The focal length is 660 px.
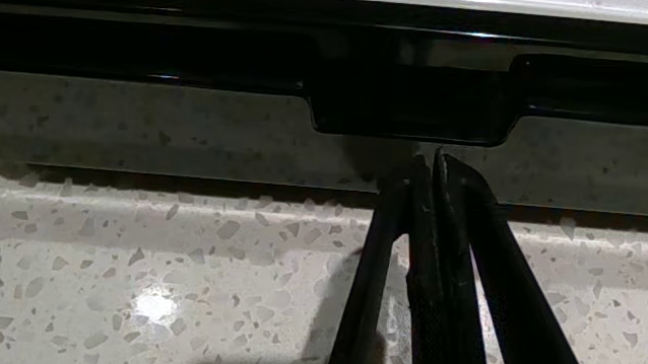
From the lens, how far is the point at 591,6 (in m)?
0.134

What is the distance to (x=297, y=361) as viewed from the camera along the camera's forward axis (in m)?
0.167

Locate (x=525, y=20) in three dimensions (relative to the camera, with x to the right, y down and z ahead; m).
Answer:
(0.040, -0.032, 0.131)

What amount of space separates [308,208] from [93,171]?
0.062m

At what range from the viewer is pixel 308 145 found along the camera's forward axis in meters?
0.157

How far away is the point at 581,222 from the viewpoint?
18.3 centimetres

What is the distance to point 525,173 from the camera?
0.515ft

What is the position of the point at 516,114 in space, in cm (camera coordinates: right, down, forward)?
(4.1, -1.4, 13.8)

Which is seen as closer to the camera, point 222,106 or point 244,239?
point 222,106

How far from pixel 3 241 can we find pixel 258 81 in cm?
9.2

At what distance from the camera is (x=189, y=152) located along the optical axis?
166 millimetres

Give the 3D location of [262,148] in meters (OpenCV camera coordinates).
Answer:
(-0.014, -0.008, 0.160)

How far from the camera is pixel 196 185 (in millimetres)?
191

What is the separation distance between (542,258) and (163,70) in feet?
0.362

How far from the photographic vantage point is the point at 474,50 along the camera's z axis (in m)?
0.132

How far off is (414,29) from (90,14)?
0.208ft

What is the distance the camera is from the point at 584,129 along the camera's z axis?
137 mm

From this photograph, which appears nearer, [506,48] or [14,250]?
[506,48]

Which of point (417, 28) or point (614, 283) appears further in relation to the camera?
point (614, 283)

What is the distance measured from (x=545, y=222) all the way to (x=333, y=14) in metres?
0.091

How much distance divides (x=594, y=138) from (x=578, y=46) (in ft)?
0.074
